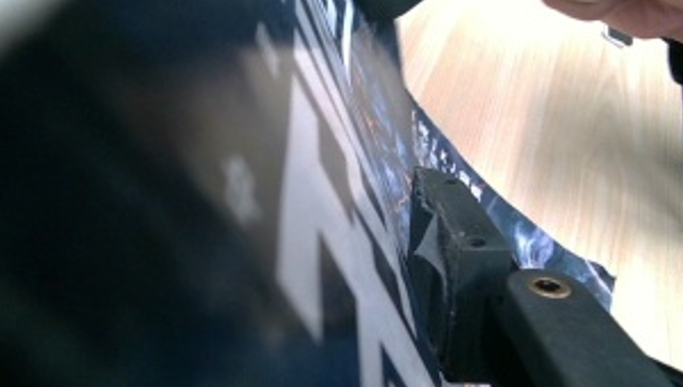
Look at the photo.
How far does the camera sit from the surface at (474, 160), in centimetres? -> 29.9 centimetres
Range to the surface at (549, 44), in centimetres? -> 38.3 centimetres
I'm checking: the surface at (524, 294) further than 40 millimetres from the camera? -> Yes
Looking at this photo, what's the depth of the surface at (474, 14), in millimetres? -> 377 millimetres
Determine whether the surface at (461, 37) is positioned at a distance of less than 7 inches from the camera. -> No
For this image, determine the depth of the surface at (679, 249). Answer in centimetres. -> 30.7 centimetres
